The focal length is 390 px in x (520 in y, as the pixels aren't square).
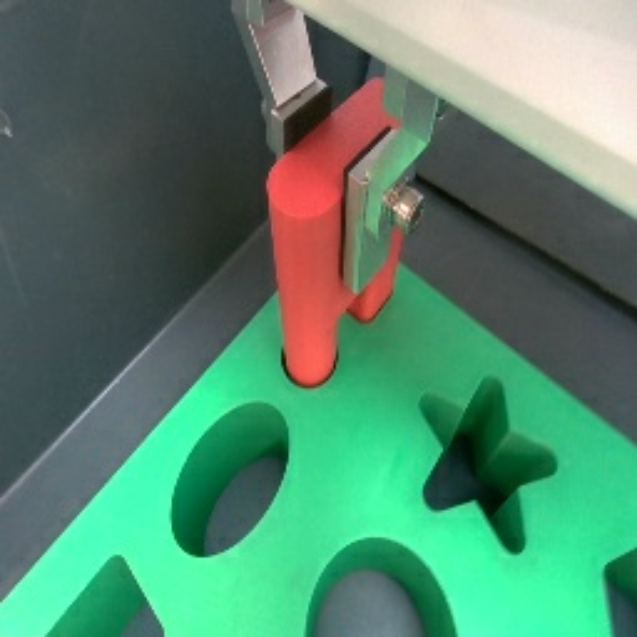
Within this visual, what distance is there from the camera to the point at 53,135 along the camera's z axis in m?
0.19

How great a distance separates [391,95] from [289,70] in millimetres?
36

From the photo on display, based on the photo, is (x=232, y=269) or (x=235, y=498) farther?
(x=232, y=269)

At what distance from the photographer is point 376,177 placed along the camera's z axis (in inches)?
4.29

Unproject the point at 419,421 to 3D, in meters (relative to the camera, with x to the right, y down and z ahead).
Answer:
(0.047, 0.034, 0.171)

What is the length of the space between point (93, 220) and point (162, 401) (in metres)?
0.09

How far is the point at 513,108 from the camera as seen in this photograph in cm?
6.8

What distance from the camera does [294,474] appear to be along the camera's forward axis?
0.16 m

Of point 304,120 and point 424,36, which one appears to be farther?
point 304,120

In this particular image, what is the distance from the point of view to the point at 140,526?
15.5 centimetres

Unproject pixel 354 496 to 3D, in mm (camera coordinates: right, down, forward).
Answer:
(18, 54, 157)

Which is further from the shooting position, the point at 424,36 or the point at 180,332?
the point at 180,332

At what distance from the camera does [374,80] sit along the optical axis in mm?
141

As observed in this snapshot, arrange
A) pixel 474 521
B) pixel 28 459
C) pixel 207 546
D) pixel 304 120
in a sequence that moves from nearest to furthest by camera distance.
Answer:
pixel 304 120 → pixel 474 521 → pixel 207 546 → pixel 28 459

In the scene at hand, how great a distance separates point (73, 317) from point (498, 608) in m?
0.23

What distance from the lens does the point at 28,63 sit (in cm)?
17.3

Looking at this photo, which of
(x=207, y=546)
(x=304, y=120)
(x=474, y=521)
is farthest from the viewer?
(x=207, y=546)

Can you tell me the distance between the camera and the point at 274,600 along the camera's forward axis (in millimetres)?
142

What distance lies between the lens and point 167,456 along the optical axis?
0.17m

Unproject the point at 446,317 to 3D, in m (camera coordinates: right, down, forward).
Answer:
(0.068, 0.000, 0.195)

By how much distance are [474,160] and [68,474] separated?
0.31m

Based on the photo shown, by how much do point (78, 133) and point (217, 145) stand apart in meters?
0.08

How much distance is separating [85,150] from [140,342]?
95 mm
